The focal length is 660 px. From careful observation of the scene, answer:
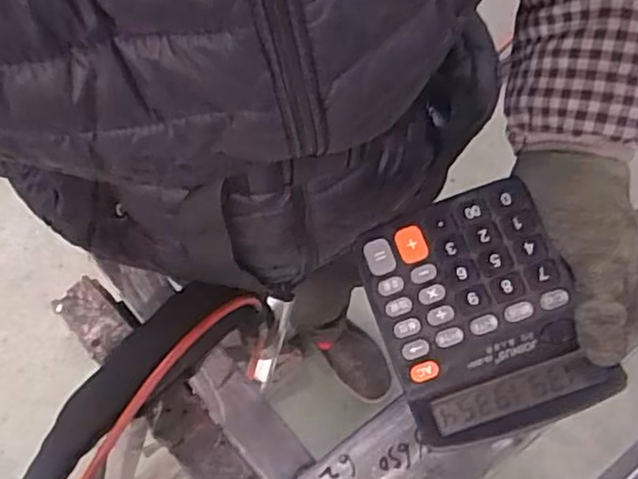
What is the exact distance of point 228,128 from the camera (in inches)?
10.49

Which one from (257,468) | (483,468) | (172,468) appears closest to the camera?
(483,468)

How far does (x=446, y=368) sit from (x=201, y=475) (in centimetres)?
22.8

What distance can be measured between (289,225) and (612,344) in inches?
8.68

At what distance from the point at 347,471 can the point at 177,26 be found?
319mm

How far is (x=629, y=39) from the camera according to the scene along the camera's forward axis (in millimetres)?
366

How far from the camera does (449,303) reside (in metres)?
0.404

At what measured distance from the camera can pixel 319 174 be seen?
1.422 ft

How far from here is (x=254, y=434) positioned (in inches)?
20.63

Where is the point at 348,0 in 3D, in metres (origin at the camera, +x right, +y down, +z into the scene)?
(0.010, -0.083, 0.229)

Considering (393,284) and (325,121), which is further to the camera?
(393,284)

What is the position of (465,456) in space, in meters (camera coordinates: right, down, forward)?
(0.099, 0.146, 0.448)

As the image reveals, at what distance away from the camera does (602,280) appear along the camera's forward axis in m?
0.365

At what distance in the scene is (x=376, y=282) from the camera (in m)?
0.418

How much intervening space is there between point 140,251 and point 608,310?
33.0 cm

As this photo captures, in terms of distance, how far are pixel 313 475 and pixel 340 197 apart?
0.626 ft

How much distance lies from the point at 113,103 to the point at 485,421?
0.876 ft

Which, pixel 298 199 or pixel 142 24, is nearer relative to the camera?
pixel 142 24

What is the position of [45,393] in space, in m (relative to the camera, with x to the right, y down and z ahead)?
(-0.535, 0.301, 1.260)

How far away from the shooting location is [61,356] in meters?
1.294

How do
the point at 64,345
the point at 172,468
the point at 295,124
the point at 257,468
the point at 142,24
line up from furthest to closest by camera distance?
1. the point at 64,345
2. the point at 172,468
3. the point at 257,468
4. the point at 295,124
5. the point at 142,24

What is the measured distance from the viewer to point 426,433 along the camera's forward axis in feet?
1.247

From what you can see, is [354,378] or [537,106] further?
[354,378]
